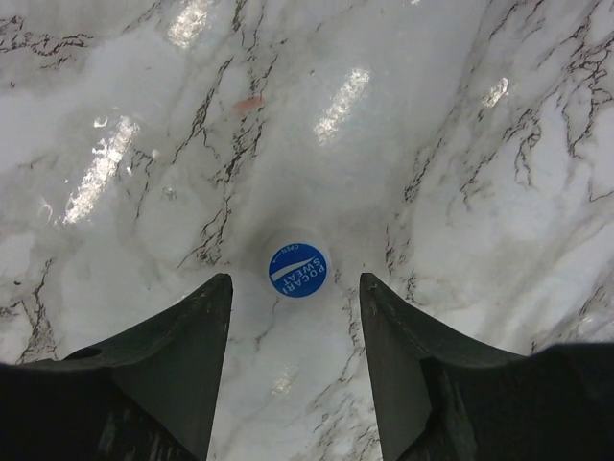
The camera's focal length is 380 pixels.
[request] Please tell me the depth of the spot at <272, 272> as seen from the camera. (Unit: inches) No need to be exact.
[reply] 6 inches
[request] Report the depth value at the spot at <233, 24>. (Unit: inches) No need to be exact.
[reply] 6 inches
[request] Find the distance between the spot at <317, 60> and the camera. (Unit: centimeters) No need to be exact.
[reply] 15 centimeters
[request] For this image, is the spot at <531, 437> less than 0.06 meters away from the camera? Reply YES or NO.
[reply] YES
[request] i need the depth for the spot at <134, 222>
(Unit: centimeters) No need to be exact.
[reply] 16 centimeters
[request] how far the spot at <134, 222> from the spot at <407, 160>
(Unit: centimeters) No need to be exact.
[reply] 12 centimeters
